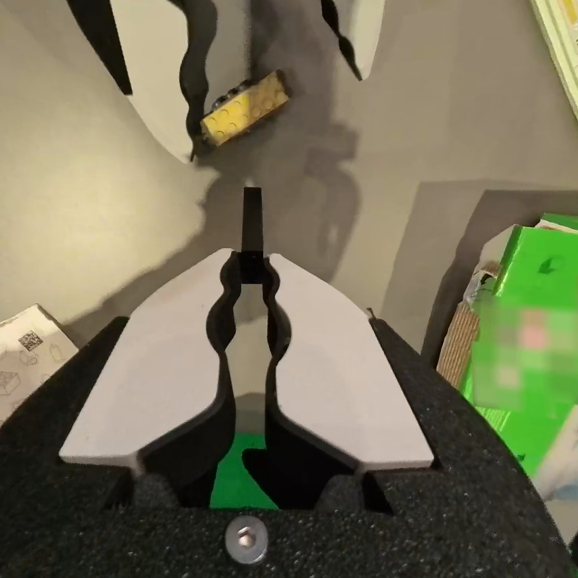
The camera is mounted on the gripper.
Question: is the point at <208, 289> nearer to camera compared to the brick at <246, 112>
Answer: yes

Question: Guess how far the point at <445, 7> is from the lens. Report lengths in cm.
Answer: The depth is 22.3 cm.

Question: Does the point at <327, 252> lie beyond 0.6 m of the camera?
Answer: no

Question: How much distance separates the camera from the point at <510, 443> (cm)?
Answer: It's roughly 28.7 cm from the lens.

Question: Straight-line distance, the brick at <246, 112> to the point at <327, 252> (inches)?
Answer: Around 4.3 in.

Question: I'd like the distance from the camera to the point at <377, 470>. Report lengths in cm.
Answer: The point at <377, 470> sits about 6.4 cm away.

